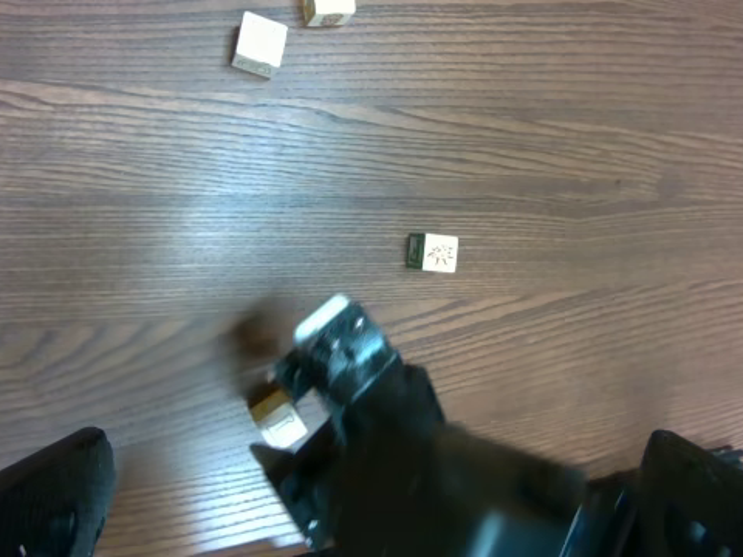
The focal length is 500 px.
Give the lateral move that would center the gripper on the green-faced cube at pixel (434,248). Answer: Right by 53 millimetres
the depth at the green-faced cube at pixel (434,248)? Answer: ~404 millimetres
